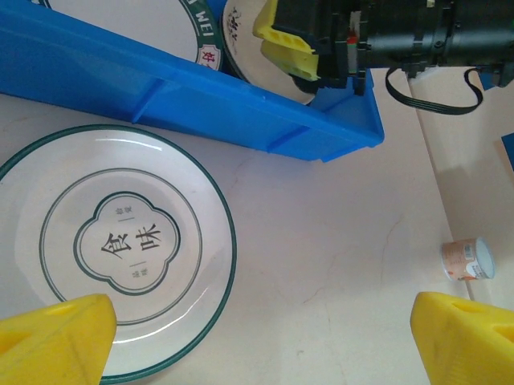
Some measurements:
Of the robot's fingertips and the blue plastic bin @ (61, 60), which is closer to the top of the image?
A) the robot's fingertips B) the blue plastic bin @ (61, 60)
B
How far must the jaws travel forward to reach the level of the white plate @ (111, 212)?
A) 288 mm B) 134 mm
B
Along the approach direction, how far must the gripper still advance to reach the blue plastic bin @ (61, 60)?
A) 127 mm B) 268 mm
A
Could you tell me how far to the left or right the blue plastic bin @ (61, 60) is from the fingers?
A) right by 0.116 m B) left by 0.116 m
B
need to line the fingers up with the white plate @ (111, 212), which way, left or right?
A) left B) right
A
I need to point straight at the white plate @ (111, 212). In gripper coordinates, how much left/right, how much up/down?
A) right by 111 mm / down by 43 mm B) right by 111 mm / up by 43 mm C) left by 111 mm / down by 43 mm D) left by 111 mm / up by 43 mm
C
